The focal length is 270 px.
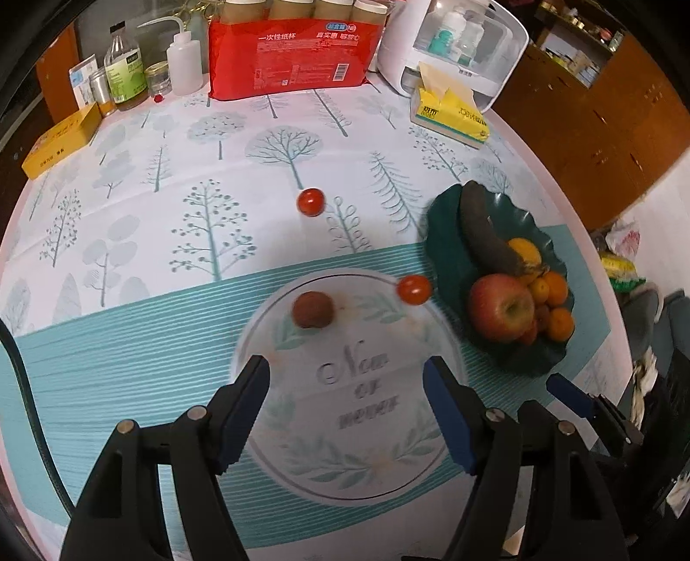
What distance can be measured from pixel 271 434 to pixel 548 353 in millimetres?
295

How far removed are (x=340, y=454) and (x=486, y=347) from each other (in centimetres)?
15.3

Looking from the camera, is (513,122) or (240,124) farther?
(513,122)

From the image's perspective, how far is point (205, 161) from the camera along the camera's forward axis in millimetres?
268

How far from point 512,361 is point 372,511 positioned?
18.8cm

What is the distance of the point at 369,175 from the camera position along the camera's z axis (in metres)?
0.303

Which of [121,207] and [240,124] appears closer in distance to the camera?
[121,207]

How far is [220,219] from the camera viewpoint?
0.783ft

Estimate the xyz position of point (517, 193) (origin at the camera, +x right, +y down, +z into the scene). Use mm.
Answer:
(298, -154, 376)

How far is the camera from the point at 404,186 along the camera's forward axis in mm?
308

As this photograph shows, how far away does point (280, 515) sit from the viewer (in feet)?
0.465

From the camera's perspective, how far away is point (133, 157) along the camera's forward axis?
254 mm

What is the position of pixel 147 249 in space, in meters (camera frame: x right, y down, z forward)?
(-0.194, -0.033, 0.209)

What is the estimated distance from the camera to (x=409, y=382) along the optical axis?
0.210 m

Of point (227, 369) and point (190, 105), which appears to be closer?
point (227, 369)

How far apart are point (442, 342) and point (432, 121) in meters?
0.359

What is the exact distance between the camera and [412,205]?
296mm

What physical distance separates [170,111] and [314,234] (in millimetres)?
358

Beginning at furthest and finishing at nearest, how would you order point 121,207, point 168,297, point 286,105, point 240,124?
1. point 286,105
2. point 240,124
3. point 121,207
4. point 168,297

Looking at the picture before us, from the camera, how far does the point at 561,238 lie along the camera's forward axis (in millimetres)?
362

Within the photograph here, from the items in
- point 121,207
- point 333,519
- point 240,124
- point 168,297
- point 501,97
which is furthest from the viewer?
point 501,97

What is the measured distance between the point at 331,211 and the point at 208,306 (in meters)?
0.151

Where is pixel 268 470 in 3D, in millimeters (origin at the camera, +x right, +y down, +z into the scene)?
(-58, 142, 158)
